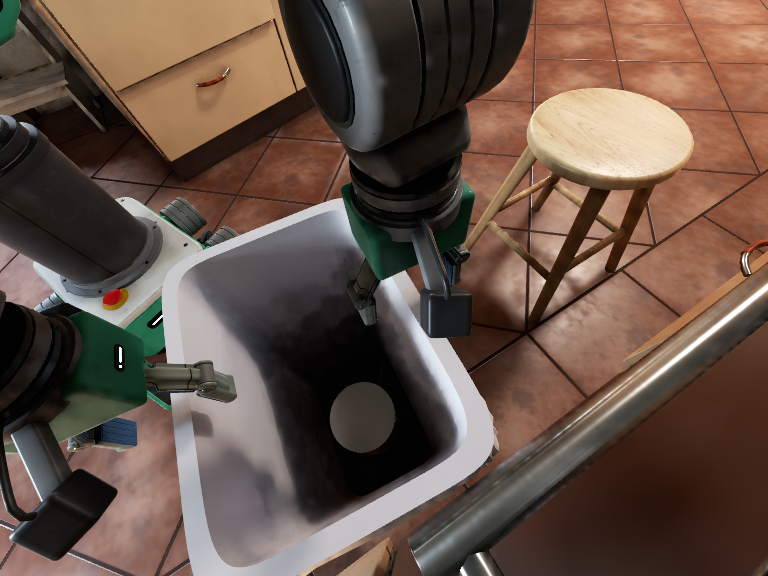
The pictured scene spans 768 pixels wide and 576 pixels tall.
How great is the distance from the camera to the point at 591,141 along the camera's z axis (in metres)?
0.608

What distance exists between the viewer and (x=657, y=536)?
0.148 metres

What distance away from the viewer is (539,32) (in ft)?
5.622

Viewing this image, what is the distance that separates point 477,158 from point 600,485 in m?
1.240

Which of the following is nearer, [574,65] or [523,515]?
[523,515]

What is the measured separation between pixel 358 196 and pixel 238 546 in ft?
0.990

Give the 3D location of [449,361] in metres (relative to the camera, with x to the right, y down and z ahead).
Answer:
(0.062, 0.069, 0.295)

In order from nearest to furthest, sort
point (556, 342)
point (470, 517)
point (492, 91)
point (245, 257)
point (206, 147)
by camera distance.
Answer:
point (470, 517), point (245, 257), point (556, 342), point (206, 147), point (492, 91)

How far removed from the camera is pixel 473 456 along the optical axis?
0.838 feet

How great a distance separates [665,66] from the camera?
1.456 meters

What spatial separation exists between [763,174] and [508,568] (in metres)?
1.625

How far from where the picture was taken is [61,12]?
31.96 inches

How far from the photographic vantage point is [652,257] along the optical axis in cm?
97.1

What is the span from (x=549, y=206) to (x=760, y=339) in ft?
2.953

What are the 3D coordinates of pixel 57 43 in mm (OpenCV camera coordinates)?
(-1649, -1235, 1590)

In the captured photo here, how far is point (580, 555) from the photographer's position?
0.174 meters

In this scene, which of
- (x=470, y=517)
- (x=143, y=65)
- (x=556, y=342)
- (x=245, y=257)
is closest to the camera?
(x=470, y=517)

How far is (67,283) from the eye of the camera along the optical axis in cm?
60.2

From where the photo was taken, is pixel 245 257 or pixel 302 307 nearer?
pixel 245 257

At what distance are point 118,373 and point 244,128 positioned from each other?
4.858 ft

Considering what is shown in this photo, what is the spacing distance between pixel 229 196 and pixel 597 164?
1.249m

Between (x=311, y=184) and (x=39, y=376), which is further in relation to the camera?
(x=311, y=184)

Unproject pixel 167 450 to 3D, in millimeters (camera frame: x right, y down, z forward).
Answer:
(-563, 423, 818)
